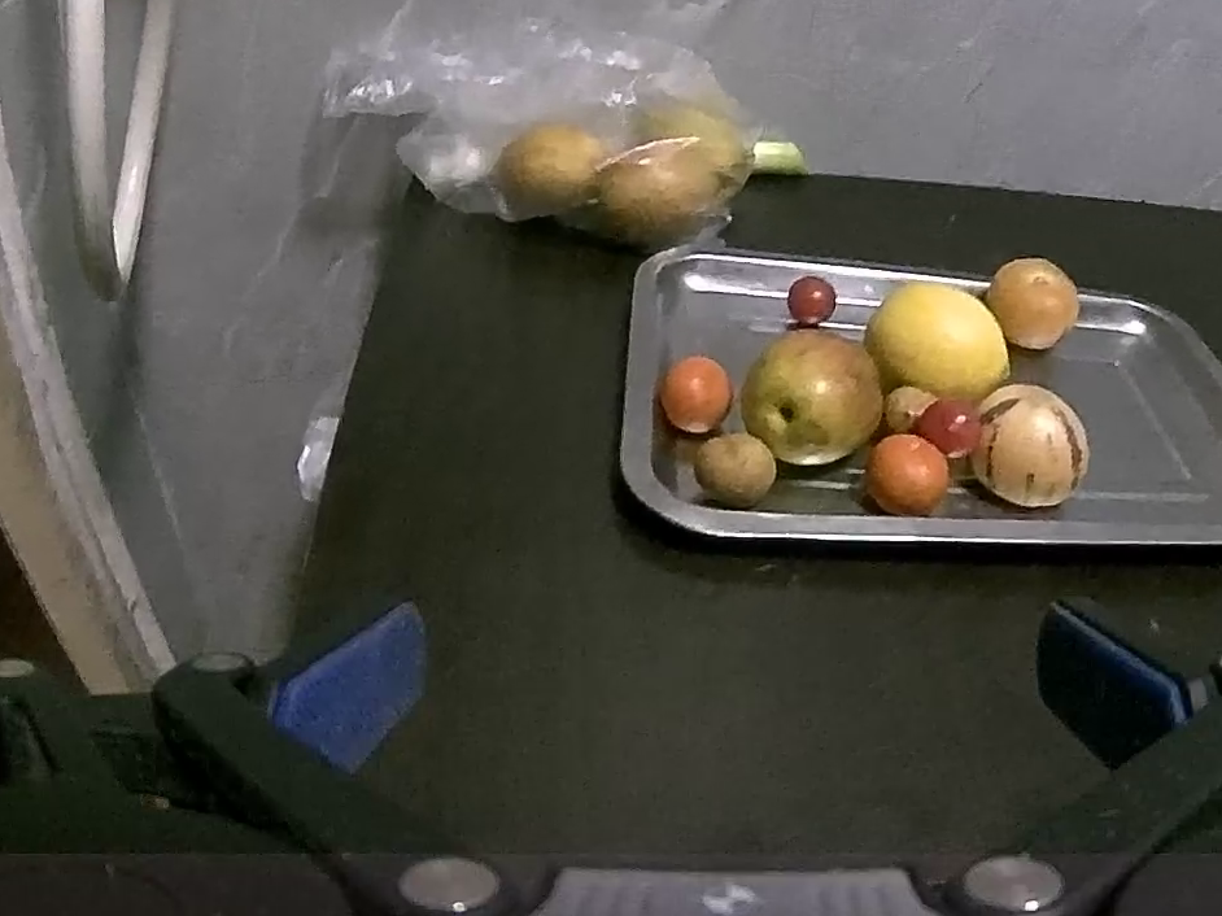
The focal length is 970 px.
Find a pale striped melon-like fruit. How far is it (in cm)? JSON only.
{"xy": [1033, 444], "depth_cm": 36.1}
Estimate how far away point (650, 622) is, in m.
0.314
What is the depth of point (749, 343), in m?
0.453
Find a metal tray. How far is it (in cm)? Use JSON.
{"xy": [1218, 435], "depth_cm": 44.1}
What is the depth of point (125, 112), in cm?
51.8
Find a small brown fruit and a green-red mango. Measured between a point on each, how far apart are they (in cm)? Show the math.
Small brown fruit: pixel (734, 470), depth ≈ 34.8 cm
Green-red mango: pixel (810, 398), depth ≈ 34.9 cm
Gap across the image ≈ 3.7 cm
Depth gap = 34.9 - 34.8 = 0.1 cm
Total distance = √(gap across the image² + depth gap²) = √(3.7² + 0.1²) = 3.7 cm
